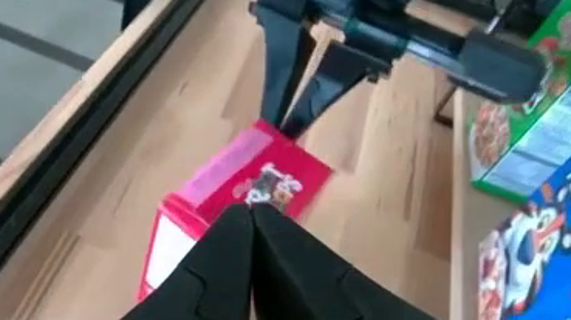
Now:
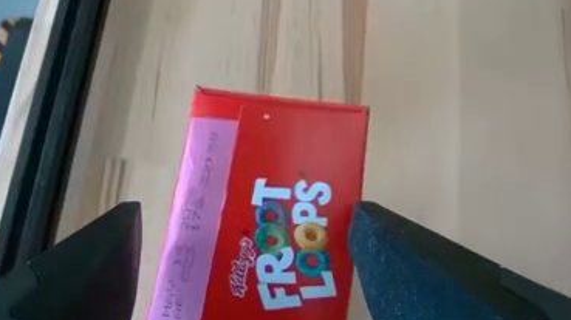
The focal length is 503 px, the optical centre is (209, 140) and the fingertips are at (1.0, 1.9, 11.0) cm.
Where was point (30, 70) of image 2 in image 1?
[31, 145]
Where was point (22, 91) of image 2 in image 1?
[18, 157]
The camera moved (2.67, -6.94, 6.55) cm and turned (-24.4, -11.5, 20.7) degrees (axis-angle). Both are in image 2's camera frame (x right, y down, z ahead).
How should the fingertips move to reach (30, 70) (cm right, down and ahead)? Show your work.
Match in image 1: (31, 145)
Lens distortion: small
With the camera's turn undone = (31, 145) rotated by (24.4, 11.5, -20.7) degrees = (104, -24)
Shift in y = -24 - 70 = -94 px
Pixels from centre = -24 - 140 = -164 px
Depth = (focal length * move down - pixels from centre * move ahead) / shift = (503 * (-6.94) - (-164) * 6.55) / (-94) = (-3490.82 - (-1074.2)) / (-94) = -2416.62 / (-94) = 25.7 cm
Right of the camera = (x - centre x) * depth / focal length = (30 - 209) * 25.7 / 503 = -9.1 cm
Down from the camera = (y - centre y) * depth / focal length = (70 - 140) * 25.7 / 503 = -3.6 cm
Offset = (right, down, depth) - fingertips = (-9.1, -3.6, 25.7) - (1.0, 1.9, 11.0) = (-10.1, -5.5, 14.7) cm
Between the fingers? no
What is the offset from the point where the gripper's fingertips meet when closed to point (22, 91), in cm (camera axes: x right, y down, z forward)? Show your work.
Match in image 1: (18, 157)
Lens distortion: small
With the camera's turn undone = (18, 157) rotated by (24.4, 11.5, -20.7) degrees = (98, -7)
Shift in y = -7 - 91 = -98 px
Pixels from centre = -7 - 140 = -147 px
Depth = (focal length * move down - pixels from centre * move ahead) / shift = (503 * (-6.94) - (-147) * 6.55) / (-98) = (-3490.82 - (-962.85)) / (-98) = -2527.97 / (-98) = 25.8 cm
Right of the camera = (x - centre x) * depth / focal length = (22 - 209) * 25.8 / 503 = -9.6 cm
Down from the camera = (y - centre y) * depth / focal length = (91 - 140) * 25.8 / 503 = -2.5 cm
Offset = (right, down, depth) - fingertips = (-9.6, -2.5, 25.8) - (1.0, 1.9, 11.0) = (-10.6, -4.4, 14.8) cm
Between the fingers? no
